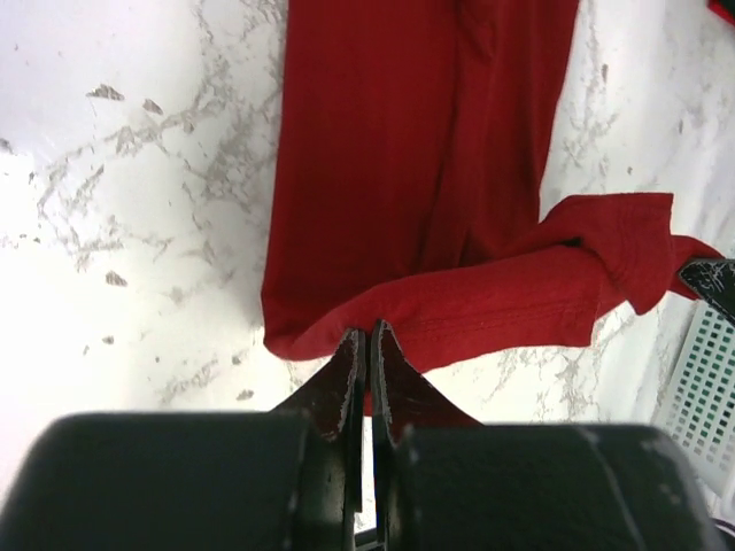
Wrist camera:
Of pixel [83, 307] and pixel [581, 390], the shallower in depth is pixel [83, 307].
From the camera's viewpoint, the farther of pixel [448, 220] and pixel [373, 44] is pixel [448, 220].
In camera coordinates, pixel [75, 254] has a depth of 0.222 metres.
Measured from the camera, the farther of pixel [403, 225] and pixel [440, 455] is pixel [403, 225].
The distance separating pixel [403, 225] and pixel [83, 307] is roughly 0.189 metres.
